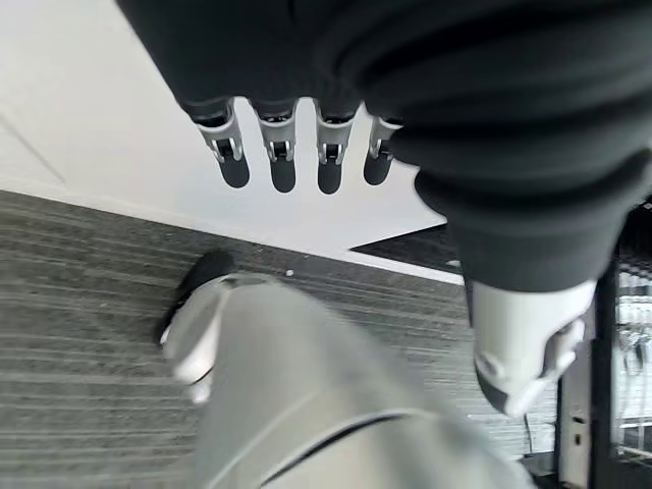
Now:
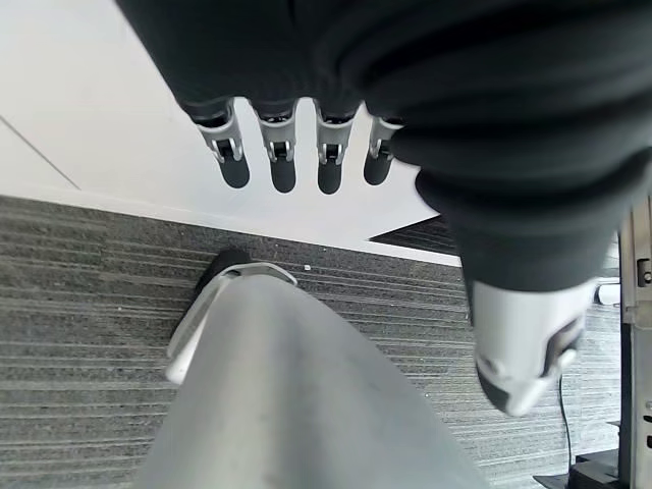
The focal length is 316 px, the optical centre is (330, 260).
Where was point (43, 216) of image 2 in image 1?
[31, 211]
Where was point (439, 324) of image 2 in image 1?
[412, 332]
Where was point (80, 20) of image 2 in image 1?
[94, 63]
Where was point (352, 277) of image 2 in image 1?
[331, 284]
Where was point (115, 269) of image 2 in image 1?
[100, 266]
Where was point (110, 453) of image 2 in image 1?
[88, 445]
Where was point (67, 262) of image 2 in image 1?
[52, 257]
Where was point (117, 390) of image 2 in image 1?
[98, 384]
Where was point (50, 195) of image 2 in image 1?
[40, 191]
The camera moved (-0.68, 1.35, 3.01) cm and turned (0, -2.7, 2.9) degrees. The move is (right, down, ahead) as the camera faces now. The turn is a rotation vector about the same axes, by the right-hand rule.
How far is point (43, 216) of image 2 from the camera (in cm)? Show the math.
In image 1: (31, 211)
Lens distortion: small
With the camera's turn undone = (31, 211) rotated by (0, 2.7, -2.9) degrees = (56, 227)
Parallax in x = 56 - 43 = 13 px
Pixels from centre = 56 - 330 = -274 px
Depth = (focal length * move right - pixels from centre * move ahead) / parallax = (316 * (-0.68) - (-274) * 3.01) / 13 = (-214.88 - (-824.74)) / 13 = 609.86 / 13 = 46.9 cm
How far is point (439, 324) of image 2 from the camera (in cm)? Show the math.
In image 1: (412, 332)
Lens distortion: small
With the camera's turn undone = (412, 332) rotated by (0, 2.7, -2.9) degrees = (432, 328)
Parallax in x = 432 - 439 = -7 px, too small to triangulate
Depth by eye ~ 70.1 cm
